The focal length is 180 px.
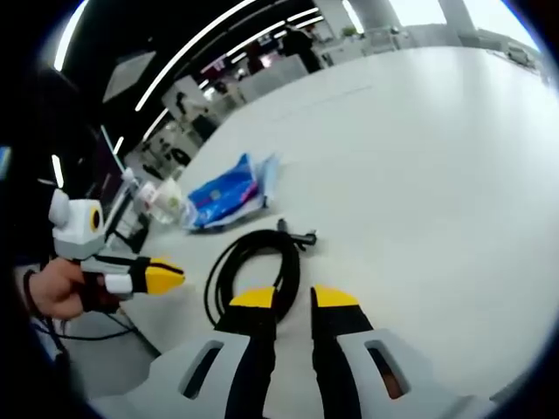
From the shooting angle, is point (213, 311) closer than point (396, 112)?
Yes

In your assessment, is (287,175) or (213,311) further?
(287,175)

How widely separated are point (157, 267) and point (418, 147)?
337 millimetres

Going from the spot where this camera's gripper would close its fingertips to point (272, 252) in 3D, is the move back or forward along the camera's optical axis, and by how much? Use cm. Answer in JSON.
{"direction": "forward", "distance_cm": 5.8}

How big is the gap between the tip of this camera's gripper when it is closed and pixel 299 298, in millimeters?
28

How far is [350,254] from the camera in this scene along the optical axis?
5.76 inches

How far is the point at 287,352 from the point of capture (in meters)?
0.112

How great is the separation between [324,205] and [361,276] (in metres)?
0.088

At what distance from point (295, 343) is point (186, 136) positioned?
4.307 m

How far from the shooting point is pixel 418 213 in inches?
5.28

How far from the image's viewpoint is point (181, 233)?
327mm

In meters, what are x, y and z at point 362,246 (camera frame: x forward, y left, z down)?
(0.145, -0.062, 0.036)

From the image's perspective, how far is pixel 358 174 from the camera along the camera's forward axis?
7.93 inches

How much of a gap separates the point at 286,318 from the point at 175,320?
6.94 inches

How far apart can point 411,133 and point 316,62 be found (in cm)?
275.8

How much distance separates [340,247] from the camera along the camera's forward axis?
156mm

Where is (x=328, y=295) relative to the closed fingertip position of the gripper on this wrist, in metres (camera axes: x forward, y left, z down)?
(-0.039, -0.010, -0.007)

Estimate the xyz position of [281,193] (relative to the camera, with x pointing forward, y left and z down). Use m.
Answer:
(0.248, 0.010, -0.015)

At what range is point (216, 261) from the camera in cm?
22.1

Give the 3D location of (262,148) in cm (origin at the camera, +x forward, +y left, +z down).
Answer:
(38.7, 5.8, -12.1)

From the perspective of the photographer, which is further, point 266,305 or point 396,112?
point 396,112

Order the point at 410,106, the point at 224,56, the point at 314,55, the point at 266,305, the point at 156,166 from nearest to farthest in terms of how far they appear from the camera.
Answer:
the point at 266,305 < the point at 410,106 < the point at 314,55 < the point at 224,56 < the point at 156,166

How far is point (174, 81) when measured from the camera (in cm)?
290.5

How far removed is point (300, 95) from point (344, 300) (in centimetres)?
64.1

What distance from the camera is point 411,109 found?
0.231 metres

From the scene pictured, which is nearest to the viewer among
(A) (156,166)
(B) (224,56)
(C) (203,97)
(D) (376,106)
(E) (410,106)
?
(E) (410,106)

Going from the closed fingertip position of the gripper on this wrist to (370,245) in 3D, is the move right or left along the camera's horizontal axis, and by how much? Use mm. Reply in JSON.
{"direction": "right", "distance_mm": 57}
